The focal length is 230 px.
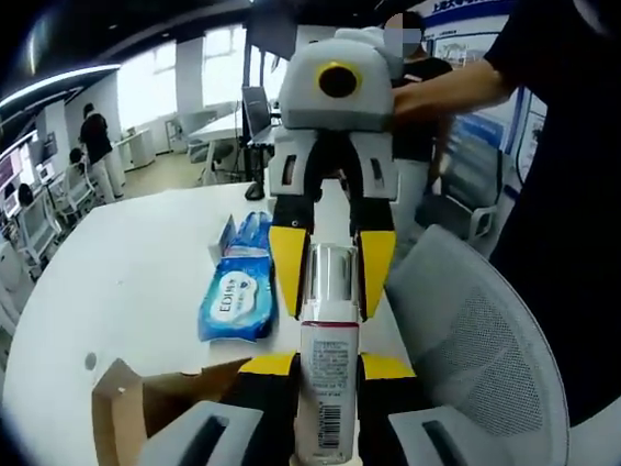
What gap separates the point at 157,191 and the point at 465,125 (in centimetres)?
335.3

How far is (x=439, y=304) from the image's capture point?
308 millimetres

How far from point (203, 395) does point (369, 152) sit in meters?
0.33

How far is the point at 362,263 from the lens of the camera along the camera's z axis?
0.12 m

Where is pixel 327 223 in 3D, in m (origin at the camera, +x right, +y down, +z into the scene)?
(0.043, -0.024, 0.592)

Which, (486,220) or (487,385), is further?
(486,220)

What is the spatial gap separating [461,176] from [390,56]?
1.61 m

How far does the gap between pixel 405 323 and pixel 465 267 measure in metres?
0.15

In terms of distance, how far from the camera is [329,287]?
108 mm

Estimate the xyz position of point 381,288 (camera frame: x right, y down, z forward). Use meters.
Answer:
(0.036, 0.028, 0.111)

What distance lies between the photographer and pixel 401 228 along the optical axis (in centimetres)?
110.2

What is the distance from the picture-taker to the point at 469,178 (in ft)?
4.24

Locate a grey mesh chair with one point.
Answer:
[482, 355]

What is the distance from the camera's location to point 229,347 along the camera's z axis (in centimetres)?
31.6

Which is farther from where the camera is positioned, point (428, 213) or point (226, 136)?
point (226, 136)

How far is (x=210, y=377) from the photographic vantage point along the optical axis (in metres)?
0.21

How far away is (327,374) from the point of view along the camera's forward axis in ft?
0.30

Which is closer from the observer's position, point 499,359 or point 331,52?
point 331,52

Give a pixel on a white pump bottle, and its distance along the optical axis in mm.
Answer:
(328, 406), 87 mm
